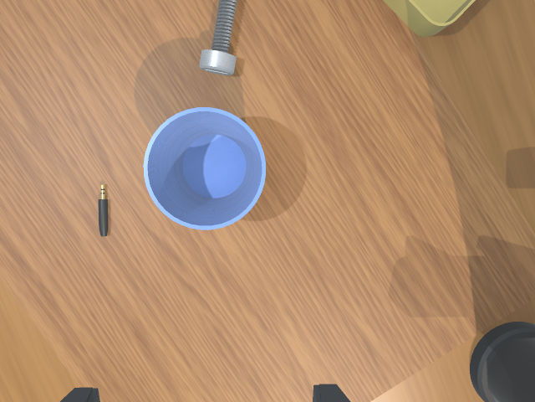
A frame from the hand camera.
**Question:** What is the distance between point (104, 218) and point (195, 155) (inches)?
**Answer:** 3.9 inches

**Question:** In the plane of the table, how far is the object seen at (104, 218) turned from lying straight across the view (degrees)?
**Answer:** 90 degrees

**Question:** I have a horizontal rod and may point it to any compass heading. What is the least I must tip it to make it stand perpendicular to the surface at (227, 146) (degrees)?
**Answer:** 90 degrees

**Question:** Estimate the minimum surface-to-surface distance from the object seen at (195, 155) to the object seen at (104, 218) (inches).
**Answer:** 2.7 inches

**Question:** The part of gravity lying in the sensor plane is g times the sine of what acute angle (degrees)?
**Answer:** 5 degrees

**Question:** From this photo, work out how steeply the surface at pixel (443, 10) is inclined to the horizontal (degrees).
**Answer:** 0 degrees

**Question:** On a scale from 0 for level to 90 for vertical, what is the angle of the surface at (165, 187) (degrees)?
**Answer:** 81 degrees

